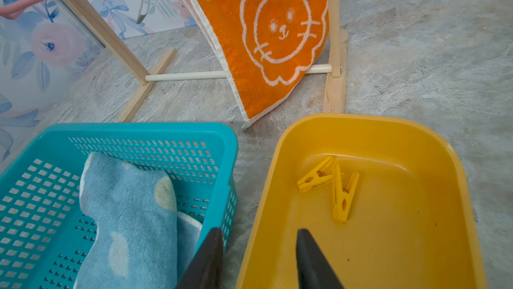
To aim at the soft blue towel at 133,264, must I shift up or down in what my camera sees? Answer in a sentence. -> Pointing the TCP at the soft blue towel at 133,264 means moving it in the image down.
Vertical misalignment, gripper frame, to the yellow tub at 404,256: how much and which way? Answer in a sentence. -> In the gripper's frame, the yellow tub sits relative to its pointing line, up or down, at 11.9 cm down.
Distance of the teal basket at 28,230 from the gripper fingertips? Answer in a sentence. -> The distance separating the teal basket from the fingertips is 42.2 cm.
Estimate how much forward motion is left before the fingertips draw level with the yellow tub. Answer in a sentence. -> To be level with the yellow tub, the gripper must still advance 6.9 cm.
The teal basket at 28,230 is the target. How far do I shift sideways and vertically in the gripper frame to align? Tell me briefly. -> Move the gripper 34.4 cm left and 19.5 cm down.
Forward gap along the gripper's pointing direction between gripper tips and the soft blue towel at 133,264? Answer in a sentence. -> In the gripper's forward direction, the gap from the tips to the soft blue towel at 133,264 measures 7.6 cm.
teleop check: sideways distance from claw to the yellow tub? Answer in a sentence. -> In the left-right direction, the yellow tub is displaced from the claw by 13.2 cm right.
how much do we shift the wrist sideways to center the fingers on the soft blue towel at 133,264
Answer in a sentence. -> Seen from the wrist camera, the soft blue towel at 133,264 is offset from the fingertips by 13.8 cm left.
